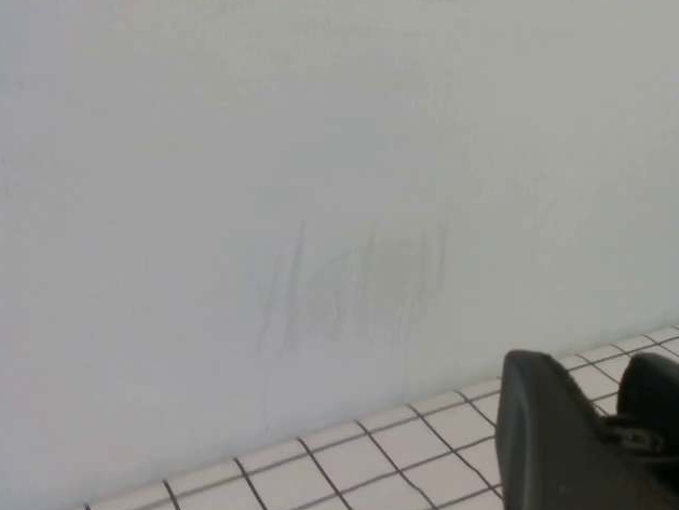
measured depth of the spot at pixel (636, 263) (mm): 593
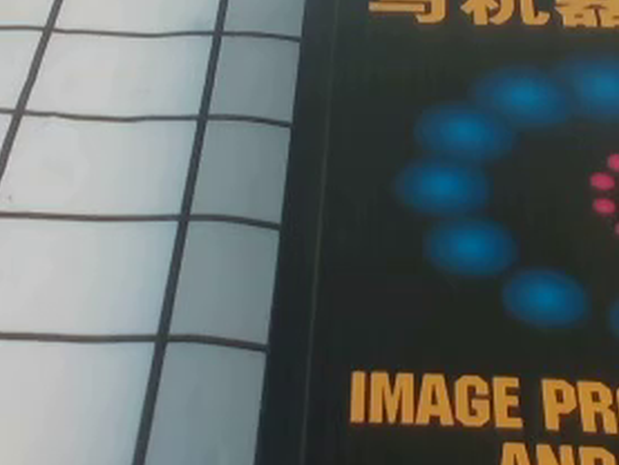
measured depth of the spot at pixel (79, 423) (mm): 266
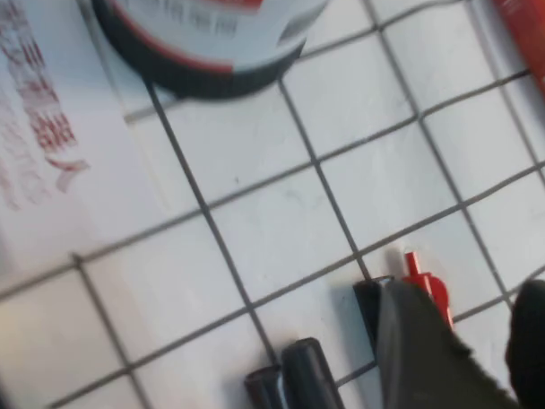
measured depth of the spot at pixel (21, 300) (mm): 166
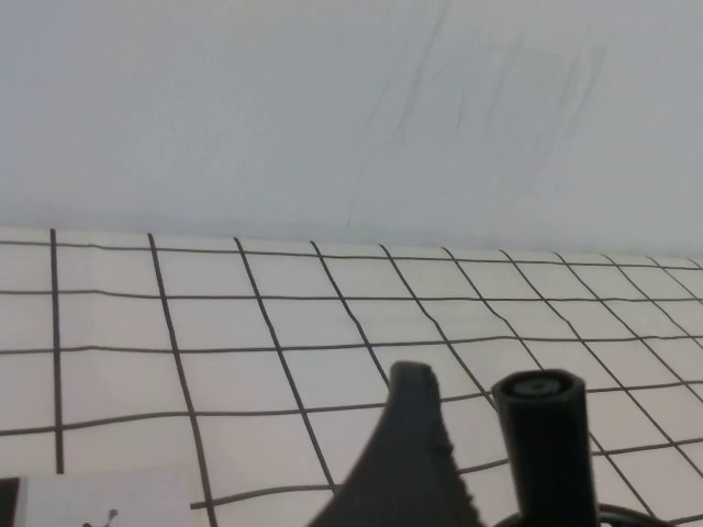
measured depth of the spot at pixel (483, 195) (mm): 426
